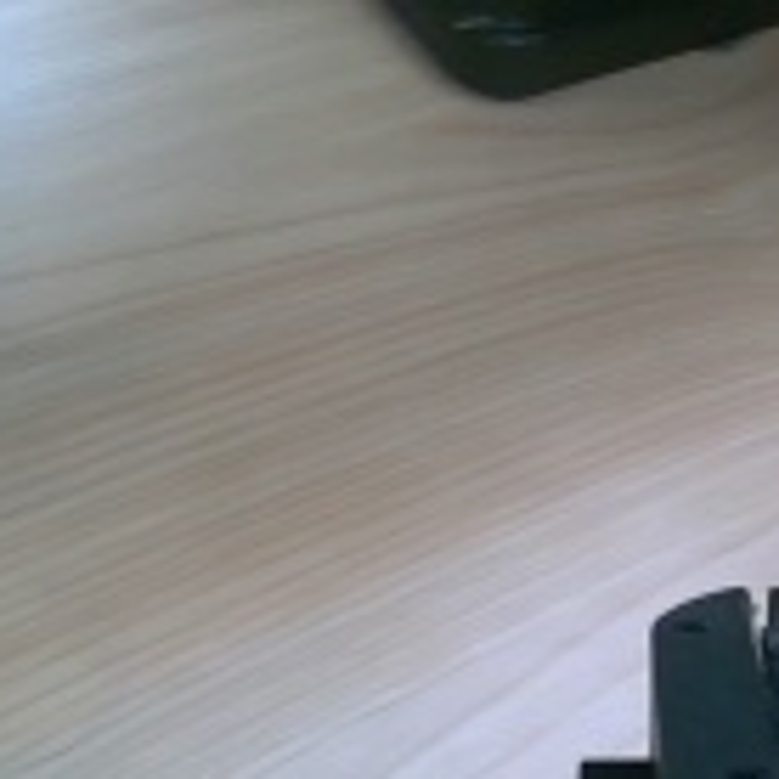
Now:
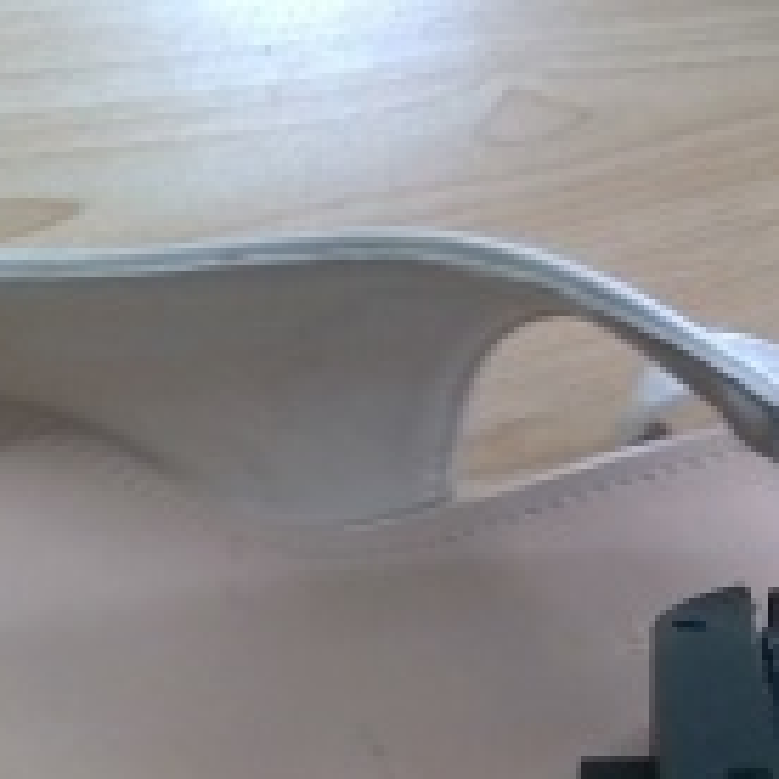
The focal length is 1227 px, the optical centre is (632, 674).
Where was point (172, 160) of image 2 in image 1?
out of view
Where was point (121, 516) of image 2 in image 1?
out of view
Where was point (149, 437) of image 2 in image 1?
out of view
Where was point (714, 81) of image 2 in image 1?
out of view
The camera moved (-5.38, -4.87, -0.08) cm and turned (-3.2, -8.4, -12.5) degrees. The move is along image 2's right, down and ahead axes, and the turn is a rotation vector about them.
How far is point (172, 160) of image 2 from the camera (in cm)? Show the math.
Match in image 1: out of view, so can't triangulate
Depth by eye ≈ 17.9 cm
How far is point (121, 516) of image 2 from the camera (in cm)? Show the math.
Match in image 1: out of view, so can't triangulate
Depth by eye ≈ 15.7 cm
